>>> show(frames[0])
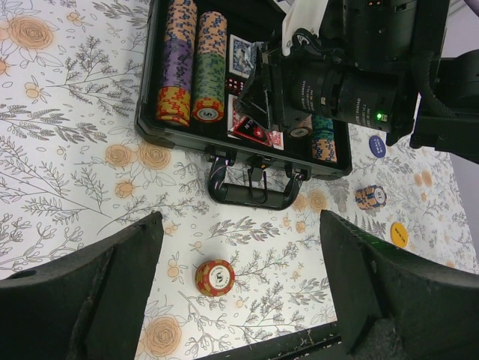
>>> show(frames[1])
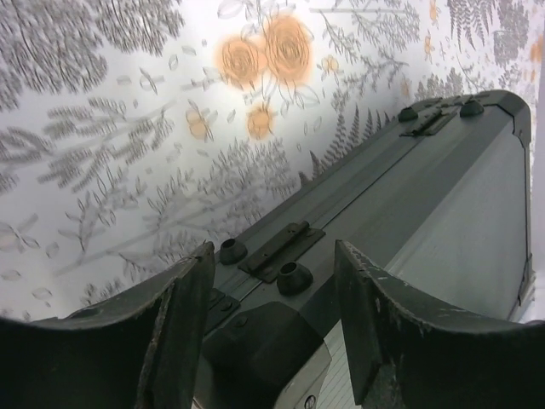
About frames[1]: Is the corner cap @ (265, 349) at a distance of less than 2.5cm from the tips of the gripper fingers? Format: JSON {"answer": false}
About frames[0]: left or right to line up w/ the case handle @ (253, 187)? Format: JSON {"answer": "right"}
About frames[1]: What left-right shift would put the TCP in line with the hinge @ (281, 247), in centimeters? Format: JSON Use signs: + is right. {"right_cm": 0.4}
